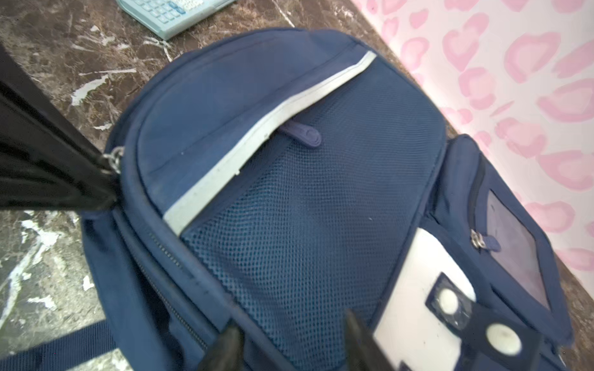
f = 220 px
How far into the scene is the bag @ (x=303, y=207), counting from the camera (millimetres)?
121 mm
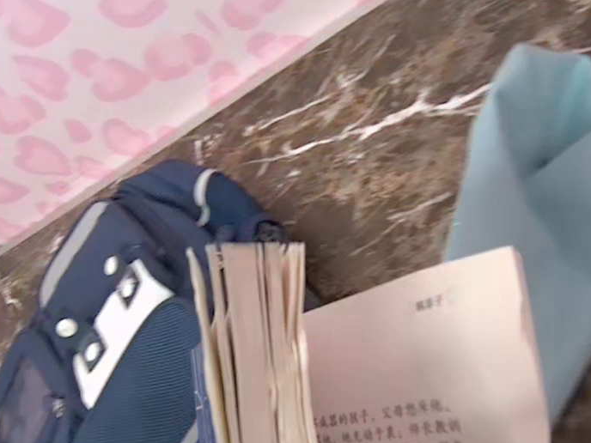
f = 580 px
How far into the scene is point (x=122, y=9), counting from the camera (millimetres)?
588 mm
